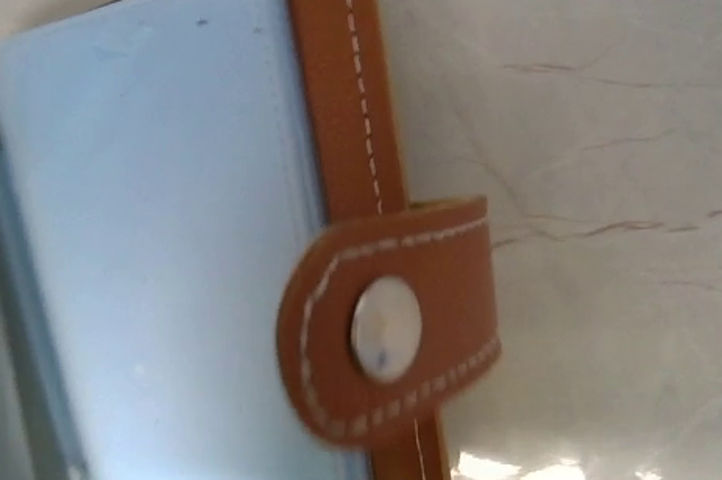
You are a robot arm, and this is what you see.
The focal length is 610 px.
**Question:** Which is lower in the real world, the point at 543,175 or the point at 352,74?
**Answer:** The point at 543,175

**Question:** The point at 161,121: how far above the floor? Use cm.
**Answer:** 2.1 cm

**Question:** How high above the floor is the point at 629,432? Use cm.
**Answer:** 0.0 cm

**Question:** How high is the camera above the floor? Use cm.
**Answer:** 11.1 cm

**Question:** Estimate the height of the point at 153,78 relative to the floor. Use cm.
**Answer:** 2.1 cm

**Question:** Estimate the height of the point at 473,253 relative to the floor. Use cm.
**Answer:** 1.7 cm

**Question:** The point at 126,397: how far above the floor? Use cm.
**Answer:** 1.9 cm

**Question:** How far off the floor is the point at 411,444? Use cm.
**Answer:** 2.2 cm

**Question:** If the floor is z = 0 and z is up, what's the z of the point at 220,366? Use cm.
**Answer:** 2.2 cm

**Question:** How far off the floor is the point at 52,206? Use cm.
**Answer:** 1.7 cm

